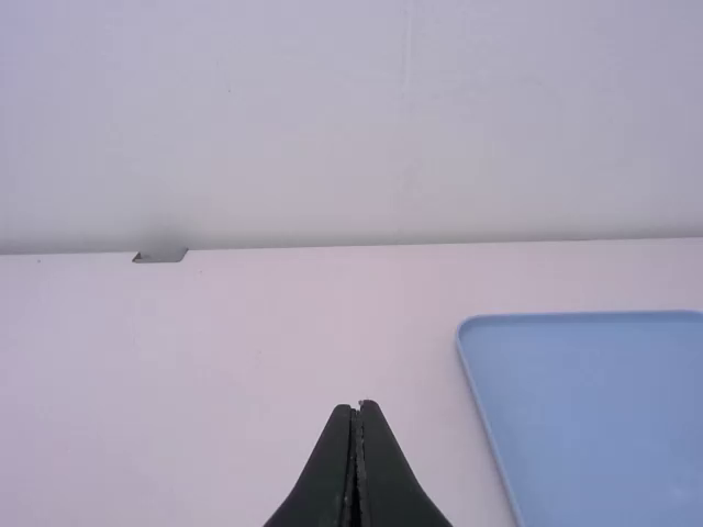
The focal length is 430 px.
> which of the spot at (259, 382) and the spot at (567, 444) does the camera see from farther away
The spot at (259, 382).
> I want the one farther from the camera, the spot at (624, 356) or the spot at (73, 215).
The spot at (73, 215).
> Does the camera see the spot at (517, 497) at a greater distance than the spot at (80, 376)? Yes or no?
No.
> How distant is the spot at (259, 382) from the spot at (517, 497)? Roughly is fine.
Approximately 22 cm.
> The spot at (506, 447) — depth? Roughly is fine.
Approximately 31 cm.
> Distance, the spot at (80, 376) to the spot at (624, 356)? Roughly is fine.
Approximately 49 cm.
